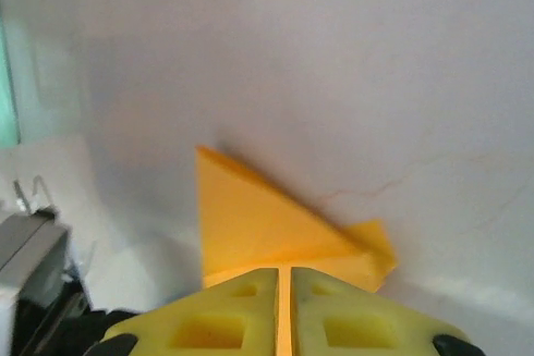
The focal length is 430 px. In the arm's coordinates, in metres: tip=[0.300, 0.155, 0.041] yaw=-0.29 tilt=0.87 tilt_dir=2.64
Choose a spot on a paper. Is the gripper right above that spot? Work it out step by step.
Paper: at (261, 224)
Going straight down, the gripper lands at: (375, 239)
Gap right in the picture ≈ -0.045 m
Gap up in the picture ≈ -0.013 m (as if seen from straight overhead; perspective puts the point's pixel above the landing spot)
Picture right, in the arm's axes = (cos(yaw), sin(yaw)) = (cos(-0.29), sin(-0.29)) = (0.958, -0.286)
Picture up, in the arm's axes = (-sin(yaw), cos(yaw)) = (0.286, 0.958)
Move = gap right * picture right + gap up * picture up = -0.045 * (0.958, -0.286) + (-0.013) * (0.286, 0.958) = (-0.047, 0.000) m
Target = tip + move = (0.300, 0.155) + (-0.047, 0.000) = (0.253, 0.155) m
Distance to move = sqrt((-0.047)^2 + 0.000^2) = 0.047 m
Lined up (within 0.02 m)? 0.047 >= 0.02, so no
